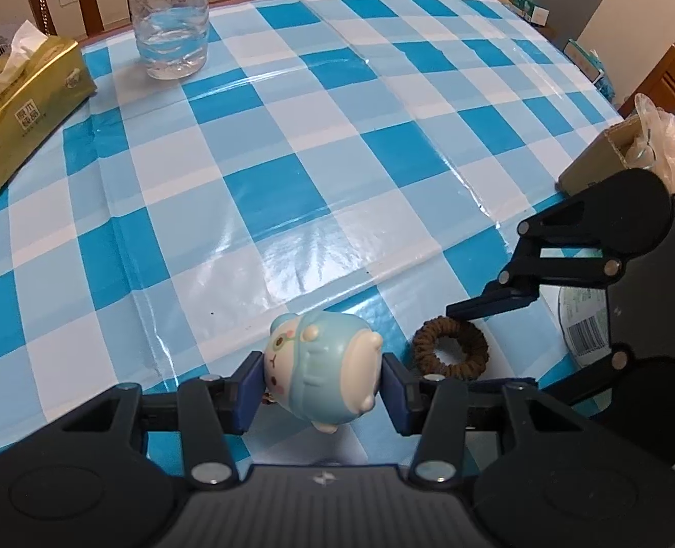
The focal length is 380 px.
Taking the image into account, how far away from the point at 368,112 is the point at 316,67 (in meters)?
0.070

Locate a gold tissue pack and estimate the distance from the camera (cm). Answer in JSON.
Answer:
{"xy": [16, 106], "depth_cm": 18.3}

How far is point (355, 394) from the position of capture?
0.407ft

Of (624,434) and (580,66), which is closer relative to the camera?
(624,434)

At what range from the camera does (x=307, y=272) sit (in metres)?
0.227

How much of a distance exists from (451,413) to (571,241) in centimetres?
11.8

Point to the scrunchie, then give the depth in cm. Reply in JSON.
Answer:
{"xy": [451, 349], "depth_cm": 22.4}

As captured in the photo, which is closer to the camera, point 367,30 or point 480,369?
point 480,369

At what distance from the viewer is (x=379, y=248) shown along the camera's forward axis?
0.243 meters

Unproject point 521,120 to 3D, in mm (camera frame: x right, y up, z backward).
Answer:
(190, 155, -336)

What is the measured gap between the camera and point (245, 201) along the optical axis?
0.782ft

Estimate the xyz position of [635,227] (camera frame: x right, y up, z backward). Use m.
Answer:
(0.126, 0.019, -0.123)

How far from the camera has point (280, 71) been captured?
0.296 meters

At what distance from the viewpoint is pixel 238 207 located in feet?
0.773

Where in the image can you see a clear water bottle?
(170,4)

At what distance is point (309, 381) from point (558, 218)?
0.450 feet

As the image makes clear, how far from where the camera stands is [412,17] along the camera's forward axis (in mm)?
386

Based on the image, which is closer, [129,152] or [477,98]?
[129,152]

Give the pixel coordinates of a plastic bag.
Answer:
[670, 146]

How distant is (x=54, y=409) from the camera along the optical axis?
163mm

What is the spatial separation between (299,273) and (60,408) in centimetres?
16.7
